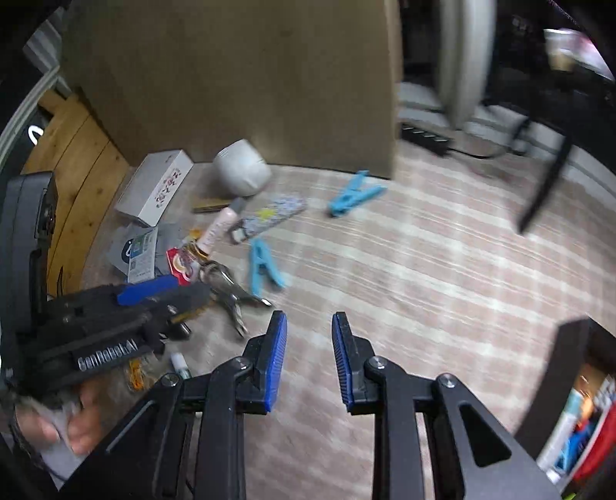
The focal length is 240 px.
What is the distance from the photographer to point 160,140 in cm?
28.4

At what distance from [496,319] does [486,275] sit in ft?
0.131

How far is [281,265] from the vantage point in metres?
0.217

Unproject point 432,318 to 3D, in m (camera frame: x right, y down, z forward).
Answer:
(0.099, 0.050, 0.166)

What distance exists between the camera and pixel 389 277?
0.187 m

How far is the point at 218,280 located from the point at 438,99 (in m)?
0.334

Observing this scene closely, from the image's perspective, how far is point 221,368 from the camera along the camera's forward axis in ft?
0.237

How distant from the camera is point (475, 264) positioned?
0.168 meters

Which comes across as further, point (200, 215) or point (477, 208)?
point (200, 215)

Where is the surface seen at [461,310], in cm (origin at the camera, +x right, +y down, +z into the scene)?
(12.5, 4.4, 16.0)

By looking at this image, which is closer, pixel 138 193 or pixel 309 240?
pixel 309 240

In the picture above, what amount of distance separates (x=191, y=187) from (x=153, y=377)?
257 millimetres

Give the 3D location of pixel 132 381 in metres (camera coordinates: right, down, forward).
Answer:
(-0.217, 0.155, 0.200)

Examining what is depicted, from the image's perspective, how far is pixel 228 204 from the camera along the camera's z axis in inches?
9.72

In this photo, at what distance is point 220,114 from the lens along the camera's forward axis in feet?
0.708

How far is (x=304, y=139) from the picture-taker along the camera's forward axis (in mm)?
216

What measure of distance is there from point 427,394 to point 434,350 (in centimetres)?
11.3

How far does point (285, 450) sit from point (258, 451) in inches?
1.12

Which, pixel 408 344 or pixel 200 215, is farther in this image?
pixel 200 215

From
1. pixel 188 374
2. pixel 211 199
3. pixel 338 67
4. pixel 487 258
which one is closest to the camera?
pixel 338 67

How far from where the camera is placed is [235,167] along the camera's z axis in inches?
8.38

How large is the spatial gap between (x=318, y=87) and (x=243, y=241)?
0.539 feet

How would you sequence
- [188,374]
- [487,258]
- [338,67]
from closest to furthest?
[338,67] < [487,258] < [188,374]
